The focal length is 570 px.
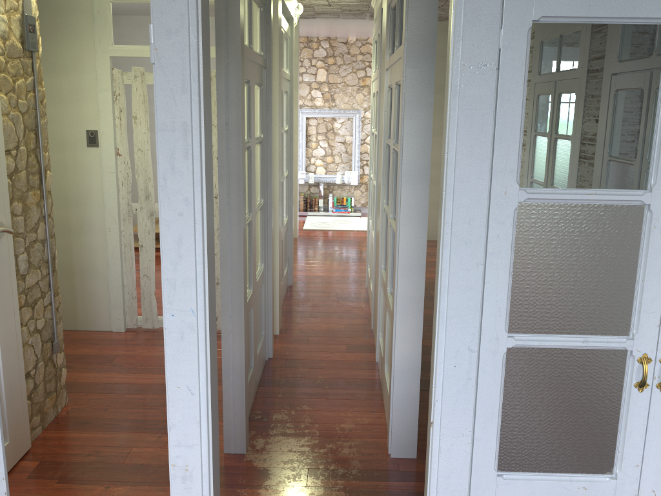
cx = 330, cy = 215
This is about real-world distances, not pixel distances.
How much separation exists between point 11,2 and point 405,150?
2105 mm

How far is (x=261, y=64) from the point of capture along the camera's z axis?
3596 mm

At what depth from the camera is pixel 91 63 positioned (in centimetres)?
430

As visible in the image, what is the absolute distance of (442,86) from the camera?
25.4 feet

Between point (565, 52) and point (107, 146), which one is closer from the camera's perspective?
point (565, 52)

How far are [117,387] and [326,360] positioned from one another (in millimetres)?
1454

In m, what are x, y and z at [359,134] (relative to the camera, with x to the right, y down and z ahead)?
(0.49, -1.41, 9.83)

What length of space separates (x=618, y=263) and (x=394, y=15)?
8.31ft

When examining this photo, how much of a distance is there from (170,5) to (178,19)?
4 cm

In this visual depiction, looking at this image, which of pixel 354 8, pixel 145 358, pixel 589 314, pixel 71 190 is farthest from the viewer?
pixel 354 8

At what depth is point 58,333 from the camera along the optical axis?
11.2 ft

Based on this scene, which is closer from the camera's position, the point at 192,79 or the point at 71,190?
the point at 192,79

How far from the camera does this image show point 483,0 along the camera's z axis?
4.86 feet

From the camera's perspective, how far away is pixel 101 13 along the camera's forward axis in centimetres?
422

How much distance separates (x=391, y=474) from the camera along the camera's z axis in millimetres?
2911

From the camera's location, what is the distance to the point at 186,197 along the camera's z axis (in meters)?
1.59

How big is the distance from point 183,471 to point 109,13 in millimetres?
3562

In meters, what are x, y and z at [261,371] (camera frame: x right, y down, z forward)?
(-0.48, 1.07, 3.93)

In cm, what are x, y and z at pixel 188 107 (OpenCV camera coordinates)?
(-38, -29, 155)

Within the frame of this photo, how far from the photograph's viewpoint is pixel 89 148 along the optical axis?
442 centimetres

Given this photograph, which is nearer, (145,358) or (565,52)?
(565,52)

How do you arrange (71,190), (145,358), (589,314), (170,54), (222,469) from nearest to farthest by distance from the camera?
(170,54) < (589,314) < (222,469) < (145,358) < (71,190)

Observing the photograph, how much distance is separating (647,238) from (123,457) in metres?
2.72
